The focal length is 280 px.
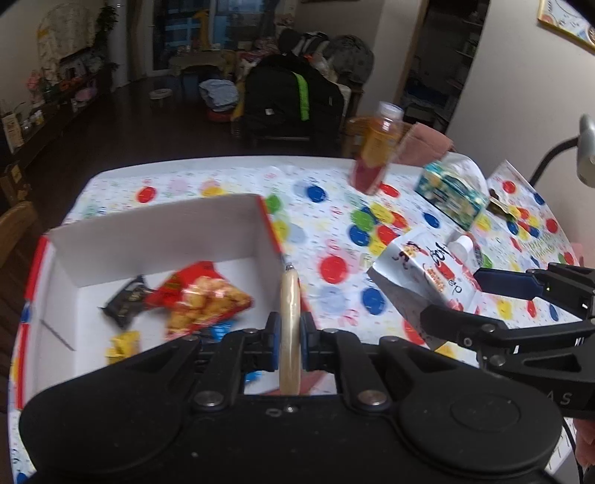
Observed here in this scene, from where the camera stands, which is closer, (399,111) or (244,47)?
(399,111)

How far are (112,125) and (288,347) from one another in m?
2.996

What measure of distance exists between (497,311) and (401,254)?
1.238 feet

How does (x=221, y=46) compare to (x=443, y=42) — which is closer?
(x=443, y=42)

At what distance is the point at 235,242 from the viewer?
1.156ft

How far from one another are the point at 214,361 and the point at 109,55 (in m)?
4.681

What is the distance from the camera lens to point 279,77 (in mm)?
1535

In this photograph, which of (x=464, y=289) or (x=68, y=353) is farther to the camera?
(x=68, y=353)

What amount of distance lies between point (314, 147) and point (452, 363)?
2027mm

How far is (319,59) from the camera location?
1.767m

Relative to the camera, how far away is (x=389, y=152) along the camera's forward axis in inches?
18.19

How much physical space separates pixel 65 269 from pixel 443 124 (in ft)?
11.224

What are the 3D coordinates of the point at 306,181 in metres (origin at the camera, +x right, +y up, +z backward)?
(0.027, 0.139, -0.525)

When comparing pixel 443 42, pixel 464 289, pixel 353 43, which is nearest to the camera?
pixel 464 289

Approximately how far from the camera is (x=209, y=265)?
0.296 meters

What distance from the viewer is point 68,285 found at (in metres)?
0.272

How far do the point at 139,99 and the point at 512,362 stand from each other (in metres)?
3.754

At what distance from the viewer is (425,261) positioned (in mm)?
153

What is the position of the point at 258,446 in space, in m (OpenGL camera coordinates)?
(-0.007, -0.039, -0.046)

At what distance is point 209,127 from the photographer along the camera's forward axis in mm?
2150

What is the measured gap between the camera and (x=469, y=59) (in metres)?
1.940

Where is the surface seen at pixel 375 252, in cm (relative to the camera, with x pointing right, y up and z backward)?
(13.1, 0.3, -42.5)

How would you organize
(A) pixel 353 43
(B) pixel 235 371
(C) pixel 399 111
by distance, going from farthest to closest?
(A) pixel 353 43 → (C) pixel 399 111 → (B) pixel 235 371
